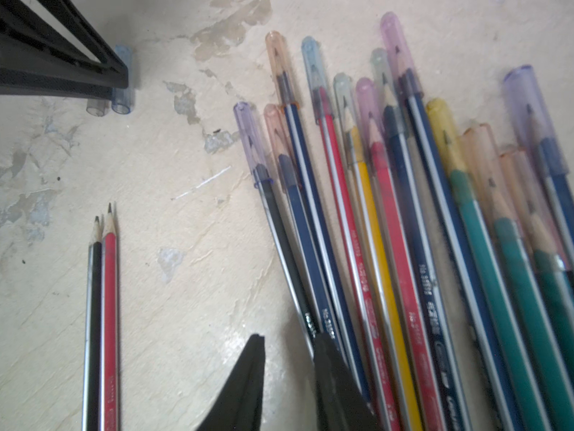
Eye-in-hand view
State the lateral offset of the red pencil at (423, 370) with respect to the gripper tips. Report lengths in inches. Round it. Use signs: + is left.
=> -2
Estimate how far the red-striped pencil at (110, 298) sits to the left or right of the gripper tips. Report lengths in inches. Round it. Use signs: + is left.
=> 4
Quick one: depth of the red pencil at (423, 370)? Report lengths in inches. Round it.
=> 4
